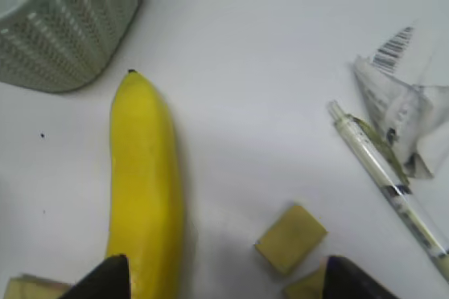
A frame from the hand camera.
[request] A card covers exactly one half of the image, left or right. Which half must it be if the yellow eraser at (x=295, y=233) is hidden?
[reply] right
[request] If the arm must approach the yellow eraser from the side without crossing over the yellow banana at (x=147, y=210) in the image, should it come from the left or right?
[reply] right
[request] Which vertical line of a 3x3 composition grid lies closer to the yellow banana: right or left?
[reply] left
